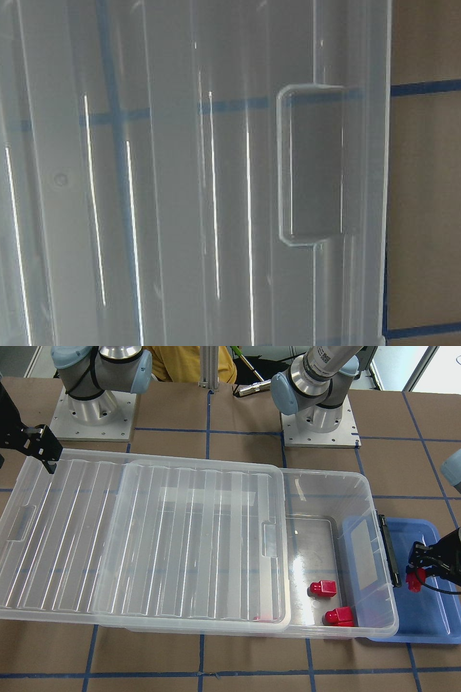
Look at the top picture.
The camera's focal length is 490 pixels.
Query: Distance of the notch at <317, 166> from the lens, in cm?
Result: About 45.5 cm.
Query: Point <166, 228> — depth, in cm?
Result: That's 44.7 cm.
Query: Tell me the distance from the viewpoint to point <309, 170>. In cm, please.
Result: Around 45.5 cm.
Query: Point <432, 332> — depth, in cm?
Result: Estimated at 49.8 cm.
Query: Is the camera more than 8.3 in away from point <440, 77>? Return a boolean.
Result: true
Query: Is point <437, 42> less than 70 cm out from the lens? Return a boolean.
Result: true
